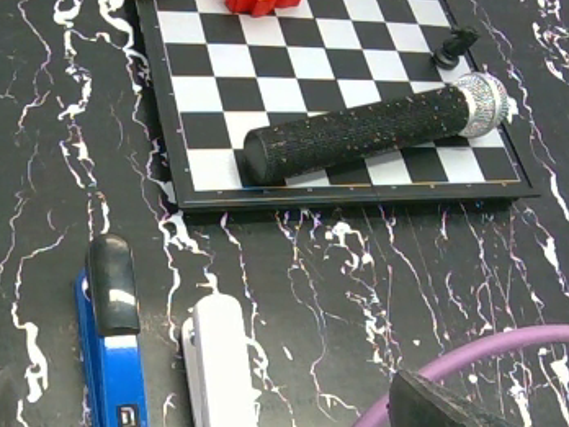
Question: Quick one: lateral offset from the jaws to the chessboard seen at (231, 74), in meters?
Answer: right 0.02 m

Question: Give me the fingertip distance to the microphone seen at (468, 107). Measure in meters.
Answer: 0.44 m

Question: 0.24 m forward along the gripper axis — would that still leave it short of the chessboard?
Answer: yes

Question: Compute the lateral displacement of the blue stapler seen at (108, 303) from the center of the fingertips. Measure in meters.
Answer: left 0.06 m

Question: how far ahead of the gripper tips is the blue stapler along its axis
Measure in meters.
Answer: 0.16 m

